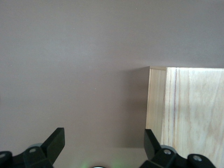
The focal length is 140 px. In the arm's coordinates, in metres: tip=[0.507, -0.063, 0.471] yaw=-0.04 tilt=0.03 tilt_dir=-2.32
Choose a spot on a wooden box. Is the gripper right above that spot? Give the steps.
Wooden box: at (189, 109)
Where the gripper would land: (112, 87)
Offset right in the image ≈ 0.249 m
Offset up in the image ≈ -0.047 m
Image right, in the arm's axes = (cos(yaw), sin(yaw)) = (cos(-0.04), sin(-0.04)) = (0.999, -0.040)
Image up, in the arm's axes = (-sin(yaw), cos(yaw)) = (0.040, 0.999)
Move = offset right × image right + offset up × image up = 0.249 × (0.999, -0.040) + (-0.047) × (0.040, 0.999) = (0.247, -0.057) m
Goal = tip + move = (0.507, -0.063) + (0.247, -0.057) = (0.754, -0.120) m
Distance to move = √(0.247² + (-0.057)²) = 0.253 m
Lined up (within 0.02 m)? 0.253 ≥ 0.02, so no
